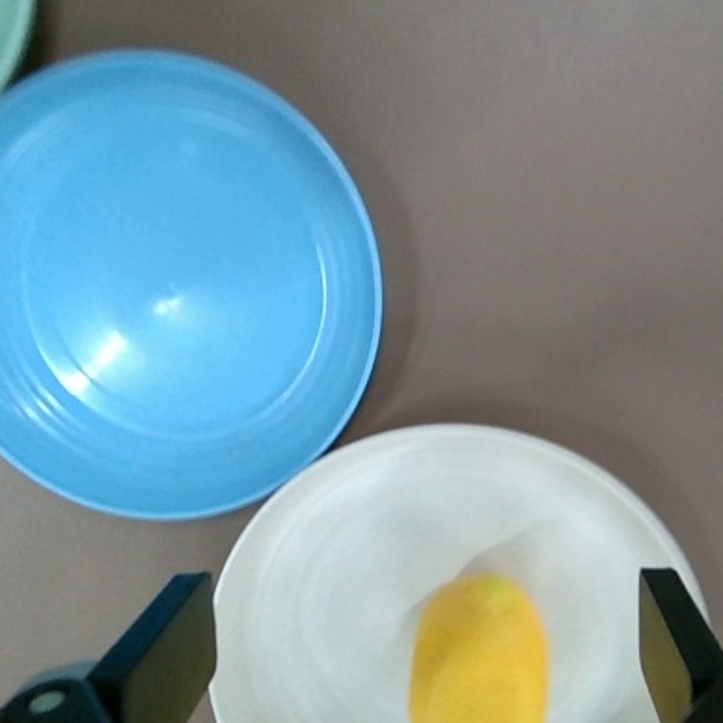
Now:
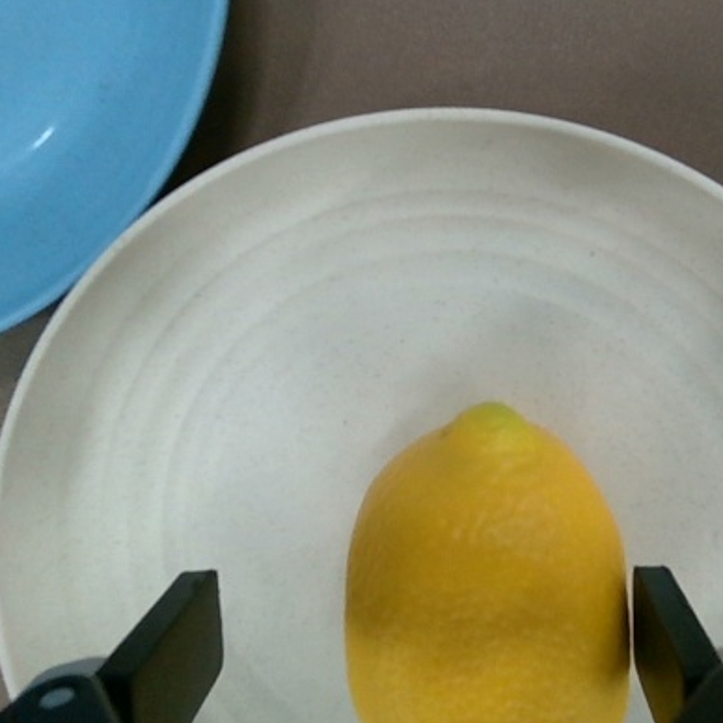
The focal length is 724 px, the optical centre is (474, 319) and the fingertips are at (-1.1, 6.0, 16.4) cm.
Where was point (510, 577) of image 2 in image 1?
[495, 666]
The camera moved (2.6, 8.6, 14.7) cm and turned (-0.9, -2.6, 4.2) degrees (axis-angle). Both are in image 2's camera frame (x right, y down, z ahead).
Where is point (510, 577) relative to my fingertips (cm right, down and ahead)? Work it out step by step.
Same point in image 1: (495, 666)
Lens distortion: too large to triangulate
Estimated depth ≈ 13.4 cm
Right of the camera = (x - centre x) · depth / focal length = (510 - 474) · 13.4 / 724 = 0.7 cm
Down from the camera = (y - centre y) · depth / focal length = (577 - 319) · 13.4 / 724 = 4.8 cm
Offset = (right, down, depth) - fingertips = (0.7, 4.8, 13.4) - (-1.1, 6.0, 16.4) = (1.8, -1.2, -3.0) cm
If I closed now, would that point be between the fingertips? maybe
